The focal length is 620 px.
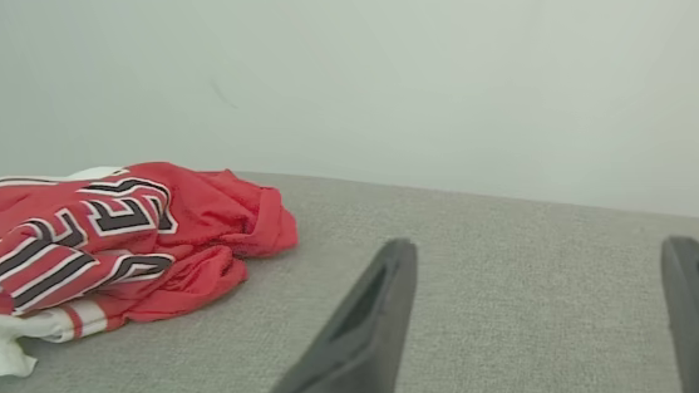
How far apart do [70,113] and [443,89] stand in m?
0.414

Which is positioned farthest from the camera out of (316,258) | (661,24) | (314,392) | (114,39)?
(114,39)

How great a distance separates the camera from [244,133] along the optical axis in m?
0.731

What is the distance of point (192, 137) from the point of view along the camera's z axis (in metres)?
0.749

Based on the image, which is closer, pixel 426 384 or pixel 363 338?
pixel 363 338

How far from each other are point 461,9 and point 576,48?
122mm

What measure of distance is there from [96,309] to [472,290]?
0.635 feet

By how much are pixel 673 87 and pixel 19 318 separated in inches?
22.17

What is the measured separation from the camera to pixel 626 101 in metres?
0.594

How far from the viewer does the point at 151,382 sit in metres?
0.312

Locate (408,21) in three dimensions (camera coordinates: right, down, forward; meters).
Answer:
(0.061, -0.175, 0.634)

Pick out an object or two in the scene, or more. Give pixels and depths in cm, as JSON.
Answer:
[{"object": "jersey", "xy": [55, 258], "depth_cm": 32.3}]

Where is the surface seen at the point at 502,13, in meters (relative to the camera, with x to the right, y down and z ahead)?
(0.150, -0.184, 0.603)

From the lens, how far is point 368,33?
650mm

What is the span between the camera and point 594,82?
59.7 centimetres

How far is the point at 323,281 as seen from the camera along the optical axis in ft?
1.229

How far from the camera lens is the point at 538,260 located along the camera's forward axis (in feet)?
1.258

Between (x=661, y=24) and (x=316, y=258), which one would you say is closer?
(x=316, y=258)
